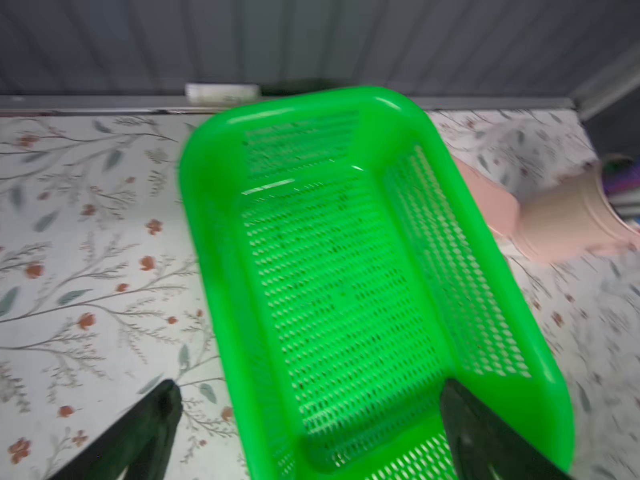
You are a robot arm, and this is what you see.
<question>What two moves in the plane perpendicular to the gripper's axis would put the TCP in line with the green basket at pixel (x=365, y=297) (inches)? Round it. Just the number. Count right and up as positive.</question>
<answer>(+3, -5)</answer>
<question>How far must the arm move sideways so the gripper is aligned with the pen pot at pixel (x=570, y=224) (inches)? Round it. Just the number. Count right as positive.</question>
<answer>+12</answer>
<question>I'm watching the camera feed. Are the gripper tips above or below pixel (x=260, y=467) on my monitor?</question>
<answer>above</answer>
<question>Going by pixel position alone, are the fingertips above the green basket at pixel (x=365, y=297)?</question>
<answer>no</answer>
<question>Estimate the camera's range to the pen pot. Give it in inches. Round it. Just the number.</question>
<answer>12</answer>
